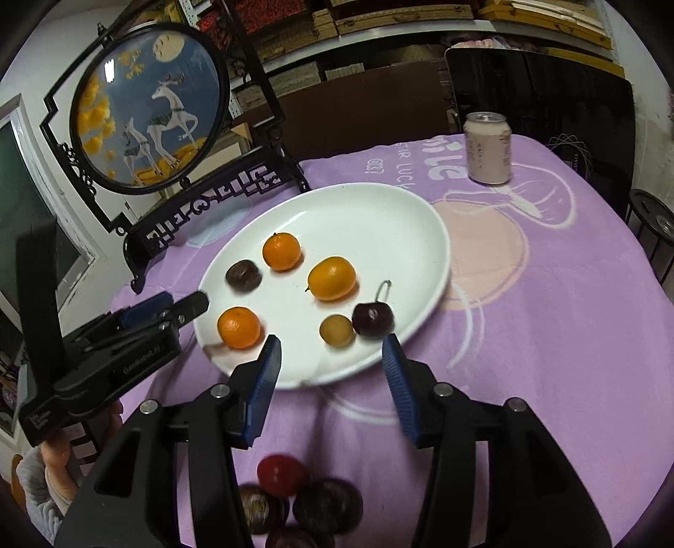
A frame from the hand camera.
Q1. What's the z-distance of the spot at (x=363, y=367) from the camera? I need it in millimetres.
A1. 146 millimetres

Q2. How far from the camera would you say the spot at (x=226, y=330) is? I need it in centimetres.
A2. 20.1 centimetres

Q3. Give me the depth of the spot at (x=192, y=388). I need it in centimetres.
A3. 20.9 centimetres

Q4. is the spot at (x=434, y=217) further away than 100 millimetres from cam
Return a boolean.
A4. true

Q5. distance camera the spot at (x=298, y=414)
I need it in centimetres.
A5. 16.9 centimetres

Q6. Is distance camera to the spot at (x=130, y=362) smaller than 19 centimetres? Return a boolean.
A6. true

